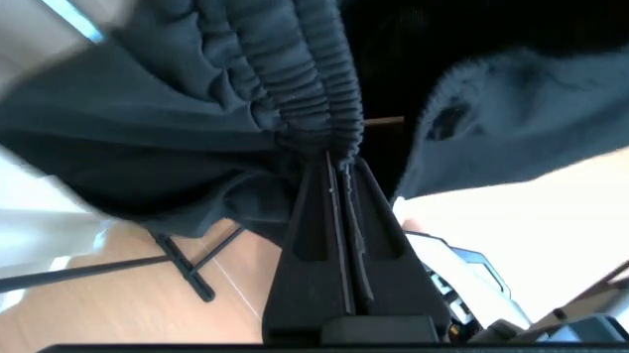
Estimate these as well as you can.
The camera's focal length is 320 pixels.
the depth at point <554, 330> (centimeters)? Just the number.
34.6
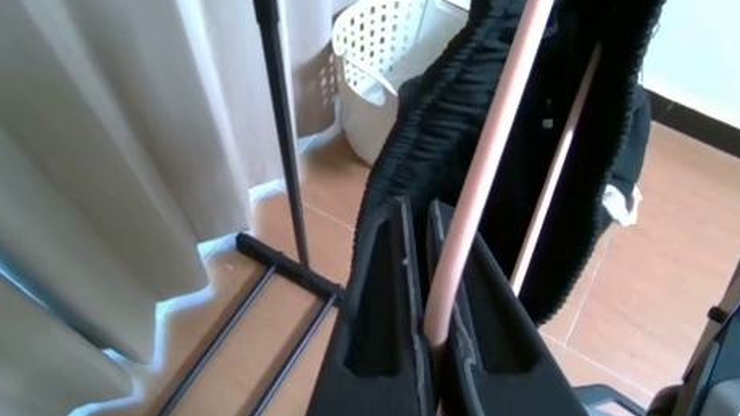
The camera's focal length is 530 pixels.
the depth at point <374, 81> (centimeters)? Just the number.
124.1
